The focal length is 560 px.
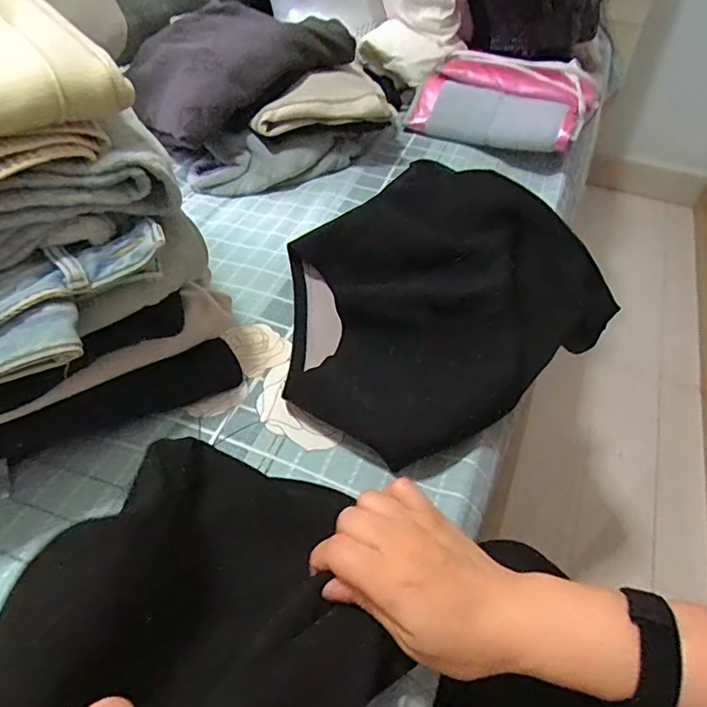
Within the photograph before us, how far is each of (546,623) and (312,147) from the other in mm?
653

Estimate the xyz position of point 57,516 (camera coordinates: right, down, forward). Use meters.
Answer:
(-0.220, 0.121, 0.420)

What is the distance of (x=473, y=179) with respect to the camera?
61.1 centimetres

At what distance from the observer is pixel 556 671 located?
30.8 cm

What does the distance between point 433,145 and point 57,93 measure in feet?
2.042

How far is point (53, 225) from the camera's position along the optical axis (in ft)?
1.255

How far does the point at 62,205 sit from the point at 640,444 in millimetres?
1043

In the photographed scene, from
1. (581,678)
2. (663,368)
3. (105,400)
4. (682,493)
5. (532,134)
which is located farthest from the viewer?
(663,368)

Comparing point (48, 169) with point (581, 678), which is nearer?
point (581, 678)

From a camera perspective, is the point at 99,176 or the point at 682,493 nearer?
the point at 99,176

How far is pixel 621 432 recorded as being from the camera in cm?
107.7

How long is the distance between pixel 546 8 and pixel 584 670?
3.178ft

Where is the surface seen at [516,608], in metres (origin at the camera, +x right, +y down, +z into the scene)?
(0.093, 0.146, 0.322)

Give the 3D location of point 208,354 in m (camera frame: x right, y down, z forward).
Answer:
(-0.130, 0.001, 0.508)

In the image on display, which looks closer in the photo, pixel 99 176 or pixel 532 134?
pixel 99 176

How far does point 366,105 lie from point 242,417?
0.476 metres

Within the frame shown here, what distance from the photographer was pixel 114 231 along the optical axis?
410 millimetres

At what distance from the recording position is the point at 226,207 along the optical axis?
0.733m

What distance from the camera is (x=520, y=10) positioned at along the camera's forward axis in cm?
92.8

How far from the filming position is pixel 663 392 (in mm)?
1133

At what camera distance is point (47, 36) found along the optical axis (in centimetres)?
37.4

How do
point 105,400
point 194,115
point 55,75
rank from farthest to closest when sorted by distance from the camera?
point 194,115 → point 105,400 → point 55,75

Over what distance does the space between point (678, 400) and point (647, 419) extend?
0.099m
